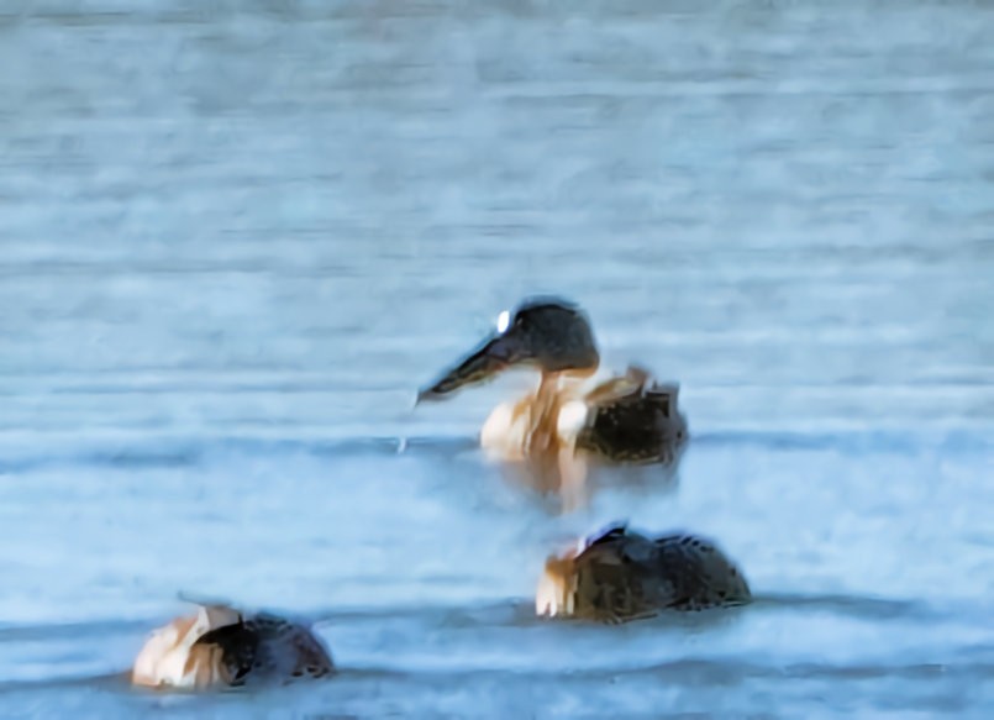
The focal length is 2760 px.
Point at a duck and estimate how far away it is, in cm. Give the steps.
Pixel: (566, 393)
Edges: (467, 356), (684, 442)
Size in the image = sqrt((684 - 467)**2 + (442 - 356)**2) = 233 px
Actual size ~ 15.0 cm
Distance = focal length * actual size / size in the image = 2760 * 15.0 / 233 = 177.7 cm
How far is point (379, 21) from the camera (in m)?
1.967
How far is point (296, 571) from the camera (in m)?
1.550
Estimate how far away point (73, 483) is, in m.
1.707
